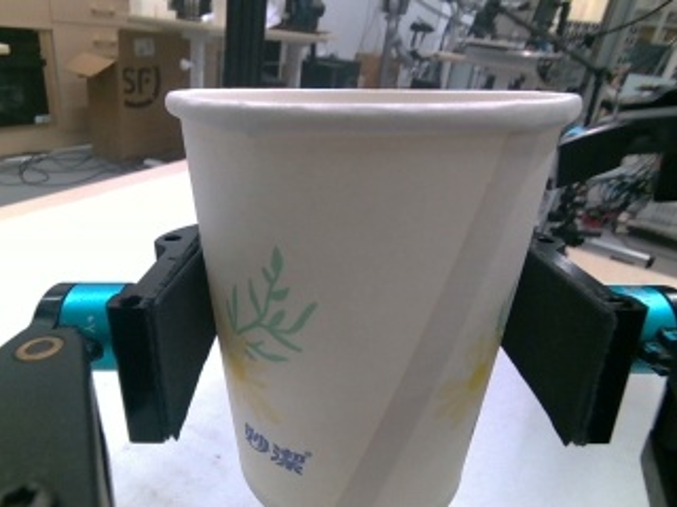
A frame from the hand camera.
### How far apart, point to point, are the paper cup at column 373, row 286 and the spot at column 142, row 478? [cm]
15.9 centimeters

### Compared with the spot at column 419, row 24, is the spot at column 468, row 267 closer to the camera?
yes

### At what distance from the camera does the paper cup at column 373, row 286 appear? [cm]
6.5 centimeters

